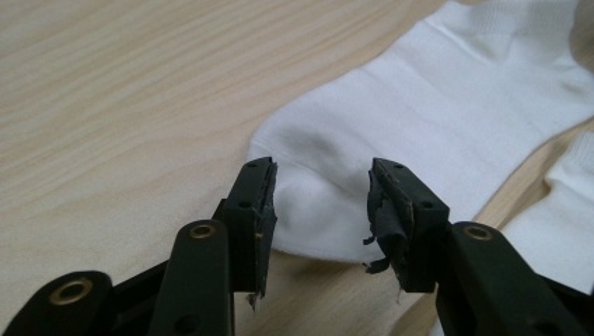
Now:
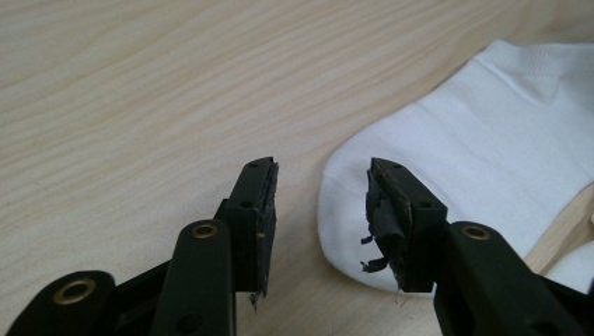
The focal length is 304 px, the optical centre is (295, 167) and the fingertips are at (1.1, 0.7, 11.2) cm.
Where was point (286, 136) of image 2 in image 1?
[232, 103]
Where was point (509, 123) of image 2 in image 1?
[458, 84]
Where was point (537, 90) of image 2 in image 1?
[488, 49]
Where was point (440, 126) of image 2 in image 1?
[385, 90]
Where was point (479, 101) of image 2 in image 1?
[427, 63]
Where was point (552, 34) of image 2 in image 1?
out of view
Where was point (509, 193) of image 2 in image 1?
[457, 155]
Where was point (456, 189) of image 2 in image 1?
[399, 154]
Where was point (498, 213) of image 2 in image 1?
[444, 176]
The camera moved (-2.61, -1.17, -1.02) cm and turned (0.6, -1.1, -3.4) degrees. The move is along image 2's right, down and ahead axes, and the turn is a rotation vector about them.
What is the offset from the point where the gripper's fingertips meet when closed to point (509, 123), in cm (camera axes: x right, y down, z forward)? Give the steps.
Same point in image 1: (458, 84)
Lens distortion: small
Corrected for the turn = (458, 84) rotated by (-0.6, 1.1, 3.4) degrees = (470, 97)
Parallax in x = 470 − 509 = -39 px
Pixels from centre = 470 − 295 = 175 px
Depth = (focal length × move right − pixels from centre × move ahead) / parallax = (304 × (-2.61) − 175 × (-1.02)) / (-39) = (-793.44 − (-178.5)) / (-39) = -614.94 / (-39) = 15.8 cm
Right of the camera = (x − centre x) × depth / focal length = (509 − 295) × 15.8 / 304 = 11.1 cm
Down from the camera = (y − centre y) × depth / focal length = (123 − 167) × 15.8 / 304 = -2.3 cm
From the fingertips = (right, down, depth) − fingertips = (11.1, -2.3, 15.8) − (1.1, 0.7, 11.2) = (10.0, -3.0, 4.6) cm
Between the fingers? no
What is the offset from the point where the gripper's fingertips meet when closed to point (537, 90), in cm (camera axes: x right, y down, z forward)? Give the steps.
Same point in image 1: (488, 49)
Lens distortion: small
Corrected for the turn = (488, 49) rotated by (-0.6, 1.1, 3.4) degrees = (502, 63)
Parallax in x = 502 − 537 = -35 px
Pixels from centre = 502 − 295 = 207 px
Depth = (focal length × move right − pixels from centre × move ahead) / parallax = (304 × (-2.61) − 207 × (-1.02)) / (-35) = (-793.44 − (-211.14)) / (-35) = -582.3 / (-35) = 16.6 cm
Right of the camera ≈ 13.4 cm
Down from the camera ≈ -4.3 cm
From the fingertips = (right, down, depth) − fingertips = (13.4, -4.3, 16.6) − (1.1, 0.7, 11.2) = (12.3, -5.0, 5.4) cm
Between the fingers? no
